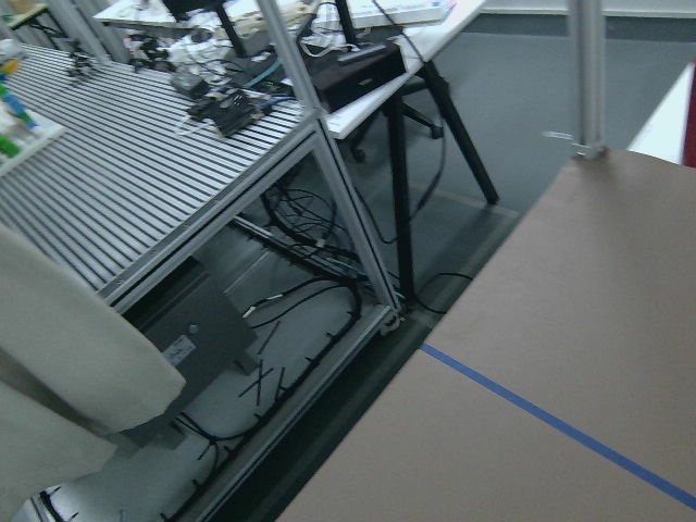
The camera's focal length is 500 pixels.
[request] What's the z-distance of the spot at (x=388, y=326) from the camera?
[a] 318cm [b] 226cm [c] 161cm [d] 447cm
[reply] c
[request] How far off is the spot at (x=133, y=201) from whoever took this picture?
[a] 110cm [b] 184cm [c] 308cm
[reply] a
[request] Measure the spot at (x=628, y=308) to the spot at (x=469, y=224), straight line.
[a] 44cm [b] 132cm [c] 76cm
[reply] b
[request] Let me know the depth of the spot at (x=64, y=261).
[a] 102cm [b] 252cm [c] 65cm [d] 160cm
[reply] a
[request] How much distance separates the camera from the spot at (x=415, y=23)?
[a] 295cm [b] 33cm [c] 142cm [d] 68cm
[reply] c
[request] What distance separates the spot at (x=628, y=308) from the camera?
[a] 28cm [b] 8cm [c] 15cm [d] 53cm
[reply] d
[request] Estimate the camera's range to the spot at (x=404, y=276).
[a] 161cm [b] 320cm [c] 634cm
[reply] a
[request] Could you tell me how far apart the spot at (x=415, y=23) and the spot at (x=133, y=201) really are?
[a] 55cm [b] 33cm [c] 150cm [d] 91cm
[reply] d
